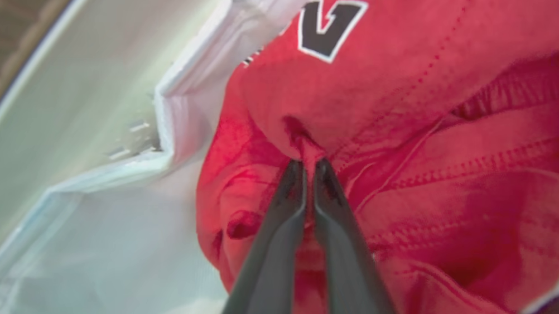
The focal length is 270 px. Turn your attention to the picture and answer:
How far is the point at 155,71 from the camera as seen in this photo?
0.257ft

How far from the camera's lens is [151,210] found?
0.348 feet

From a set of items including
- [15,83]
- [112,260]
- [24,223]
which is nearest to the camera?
[15,83]

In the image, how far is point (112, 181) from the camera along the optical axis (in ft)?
0.29

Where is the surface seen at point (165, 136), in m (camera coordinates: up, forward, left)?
(0.007, 0.088, 0.036)

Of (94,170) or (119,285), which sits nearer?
(94,170)

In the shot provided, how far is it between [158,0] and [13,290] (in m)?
0.09

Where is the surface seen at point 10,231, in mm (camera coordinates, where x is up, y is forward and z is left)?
(-21, 77, 74)

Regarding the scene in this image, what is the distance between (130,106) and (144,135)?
0.01 meters

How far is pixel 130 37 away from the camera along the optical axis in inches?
2.67

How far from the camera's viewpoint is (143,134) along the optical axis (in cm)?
8.9

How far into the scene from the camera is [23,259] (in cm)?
8.1

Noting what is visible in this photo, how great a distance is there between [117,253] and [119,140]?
1.79 inches

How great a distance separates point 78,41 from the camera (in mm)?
60

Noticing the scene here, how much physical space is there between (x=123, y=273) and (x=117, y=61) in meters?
0.08

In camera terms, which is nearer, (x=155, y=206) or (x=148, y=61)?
(x=148, y=61)

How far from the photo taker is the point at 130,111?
8.2 cm
